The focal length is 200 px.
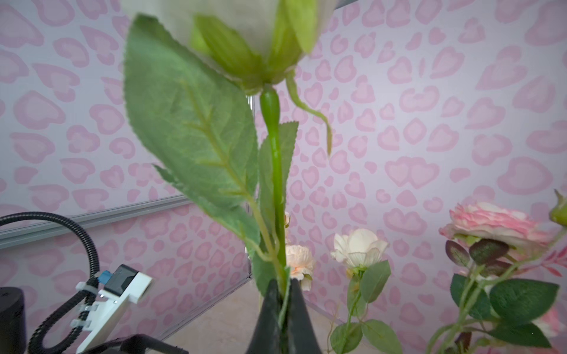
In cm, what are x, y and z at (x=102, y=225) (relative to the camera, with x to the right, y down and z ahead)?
(-49.1, 12.3, 54.4)

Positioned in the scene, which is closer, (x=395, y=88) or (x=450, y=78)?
(x=450, y=78)

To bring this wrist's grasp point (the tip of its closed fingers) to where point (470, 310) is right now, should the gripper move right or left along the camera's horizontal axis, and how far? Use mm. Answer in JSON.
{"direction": "right", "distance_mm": 184}

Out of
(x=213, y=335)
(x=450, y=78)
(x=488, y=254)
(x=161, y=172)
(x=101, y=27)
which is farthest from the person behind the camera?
(x=213, y=335)

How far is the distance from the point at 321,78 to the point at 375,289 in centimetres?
58.9

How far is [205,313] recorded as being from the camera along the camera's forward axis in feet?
2.320

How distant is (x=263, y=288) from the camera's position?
9.4 centimetres

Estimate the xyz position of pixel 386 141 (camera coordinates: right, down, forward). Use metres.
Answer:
(0.292, -0.096, 0.555)

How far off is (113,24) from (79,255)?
57.4cm

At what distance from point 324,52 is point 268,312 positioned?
71.8cm

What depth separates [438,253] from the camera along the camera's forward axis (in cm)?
50.2

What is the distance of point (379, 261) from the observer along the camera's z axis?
0.279 meters

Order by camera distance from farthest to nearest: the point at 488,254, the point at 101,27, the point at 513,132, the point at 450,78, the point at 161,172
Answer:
1. the point at 101,27
2. the point at 450,78
3. the point at 513,132
4. the point at 488,254
5. the point at 161,172

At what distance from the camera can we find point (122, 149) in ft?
1.829

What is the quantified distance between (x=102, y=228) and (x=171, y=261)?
23.3cm

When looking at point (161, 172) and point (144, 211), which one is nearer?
point (161, 172)

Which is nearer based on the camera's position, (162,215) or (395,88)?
(395,88)

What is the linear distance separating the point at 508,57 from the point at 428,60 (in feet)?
0.436

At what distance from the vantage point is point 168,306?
701 millimetres

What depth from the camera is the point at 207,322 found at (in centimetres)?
67.3

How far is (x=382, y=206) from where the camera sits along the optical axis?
1.892ft

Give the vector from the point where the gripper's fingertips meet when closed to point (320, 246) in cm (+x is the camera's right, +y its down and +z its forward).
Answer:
(14.3, 18.4, 62.8)

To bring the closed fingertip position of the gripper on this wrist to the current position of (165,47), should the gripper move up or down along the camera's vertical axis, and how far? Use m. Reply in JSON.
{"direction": "up", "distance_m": 0.085}

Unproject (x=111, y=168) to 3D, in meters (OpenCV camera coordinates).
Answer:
(-0.467, -0.026, 0.544)

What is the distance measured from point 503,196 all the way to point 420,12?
1.428 feet

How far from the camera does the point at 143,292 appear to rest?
0.262 metres

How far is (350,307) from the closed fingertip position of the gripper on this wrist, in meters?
0.254
